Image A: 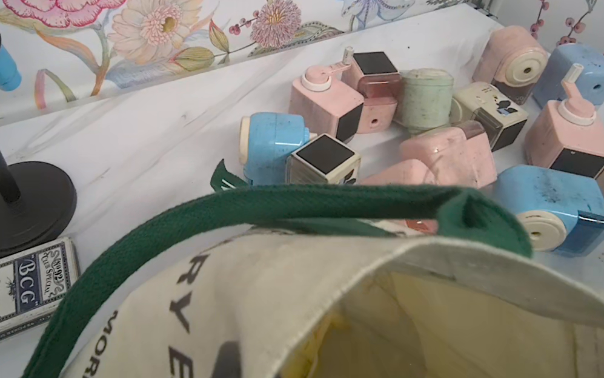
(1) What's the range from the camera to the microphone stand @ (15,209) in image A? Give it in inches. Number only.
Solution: 14.7
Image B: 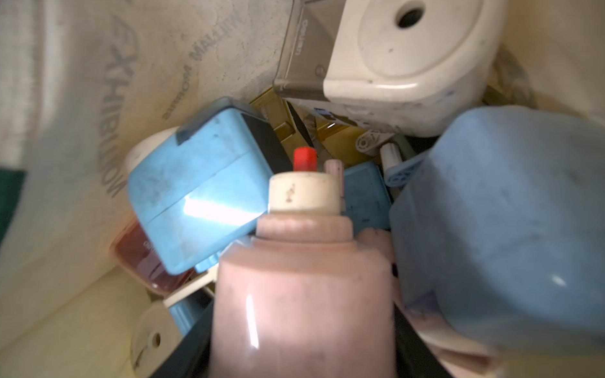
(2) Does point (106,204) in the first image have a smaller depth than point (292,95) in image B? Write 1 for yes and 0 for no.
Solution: 0
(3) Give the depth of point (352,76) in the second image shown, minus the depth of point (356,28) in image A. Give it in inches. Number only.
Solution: -25.2
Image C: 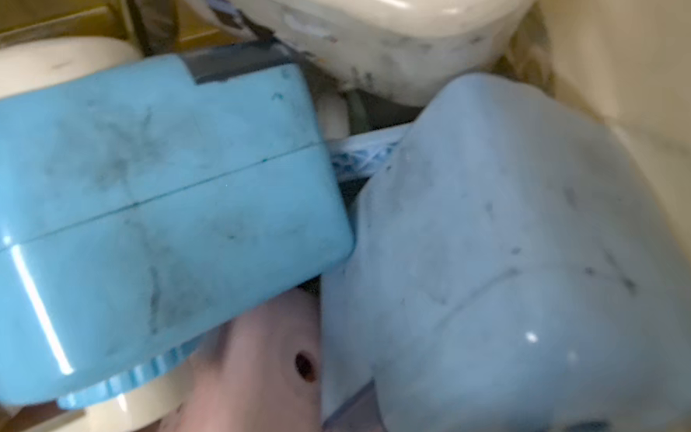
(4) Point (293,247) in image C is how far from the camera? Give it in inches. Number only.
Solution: 4.3
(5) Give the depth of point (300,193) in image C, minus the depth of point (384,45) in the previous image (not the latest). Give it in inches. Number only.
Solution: 1.2
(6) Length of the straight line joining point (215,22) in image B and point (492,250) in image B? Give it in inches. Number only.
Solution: 5.8
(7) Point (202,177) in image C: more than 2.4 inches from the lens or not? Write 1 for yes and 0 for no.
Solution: 1
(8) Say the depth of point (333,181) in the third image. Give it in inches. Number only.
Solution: 4.5
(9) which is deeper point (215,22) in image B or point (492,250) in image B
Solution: point (215,22) in image B
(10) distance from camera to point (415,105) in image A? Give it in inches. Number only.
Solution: 18.9
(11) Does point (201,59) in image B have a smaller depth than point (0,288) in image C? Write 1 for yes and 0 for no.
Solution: 0
